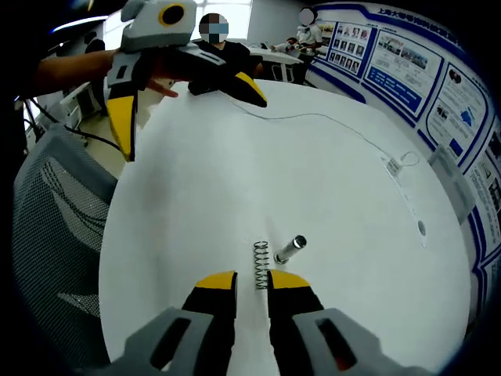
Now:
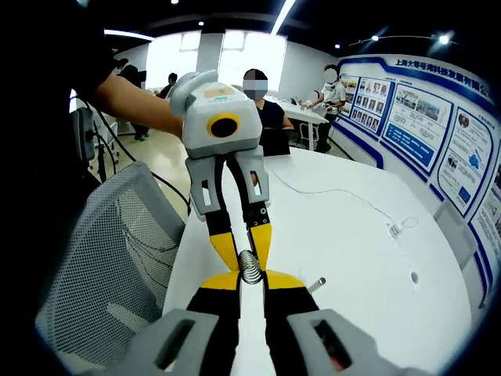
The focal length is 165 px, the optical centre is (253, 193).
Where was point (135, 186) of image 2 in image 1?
[53, 151]
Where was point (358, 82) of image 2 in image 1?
[335, 27]
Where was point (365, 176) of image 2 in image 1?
[348, 107]
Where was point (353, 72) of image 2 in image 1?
[329, 17]
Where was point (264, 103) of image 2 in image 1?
[226, 43]
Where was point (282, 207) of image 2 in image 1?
[241, 137]
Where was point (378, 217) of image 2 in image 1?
[370, 149]
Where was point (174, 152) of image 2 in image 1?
[141, 116]
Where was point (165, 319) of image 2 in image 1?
on the gripper
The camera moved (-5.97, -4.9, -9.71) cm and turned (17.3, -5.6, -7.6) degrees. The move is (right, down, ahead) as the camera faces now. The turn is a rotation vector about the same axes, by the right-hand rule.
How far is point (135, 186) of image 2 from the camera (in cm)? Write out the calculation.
Match in image 1: (53, 151)
Lens distortion: too large to triangulate
Depth by eye ~ 22.4 cm
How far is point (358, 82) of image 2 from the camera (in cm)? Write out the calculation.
Match in image 1: (335, 27)
Lens distortion: too large to triangulate
Depth by eye ~ 245.2 cm
